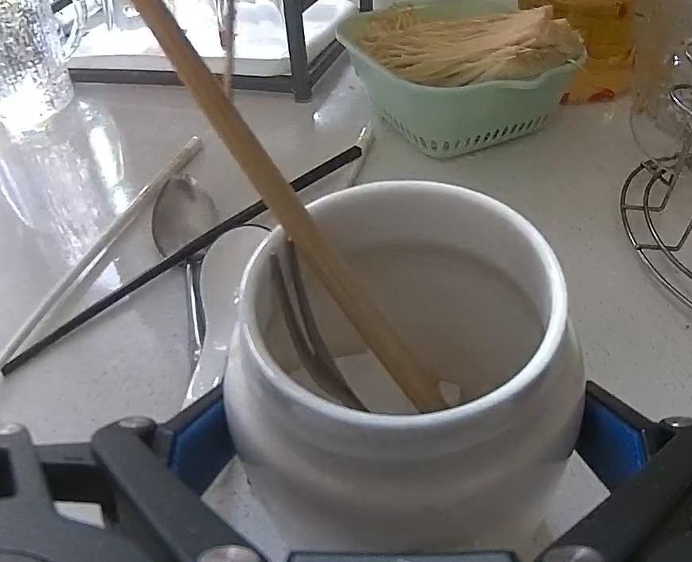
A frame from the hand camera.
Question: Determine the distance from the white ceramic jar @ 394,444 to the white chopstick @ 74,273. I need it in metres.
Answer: Approximately 0.273 metres.

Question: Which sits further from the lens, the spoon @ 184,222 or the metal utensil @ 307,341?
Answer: My answer is the spoon.

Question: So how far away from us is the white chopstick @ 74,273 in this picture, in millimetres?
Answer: Roughly 307 millimetres.

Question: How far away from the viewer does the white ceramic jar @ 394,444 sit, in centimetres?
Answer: Looks like 8.8 centimetres.

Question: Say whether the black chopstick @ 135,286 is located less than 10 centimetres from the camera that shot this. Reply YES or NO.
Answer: NO.

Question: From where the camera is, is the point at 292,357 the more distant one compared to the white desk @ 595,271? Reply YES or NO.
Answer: NO.

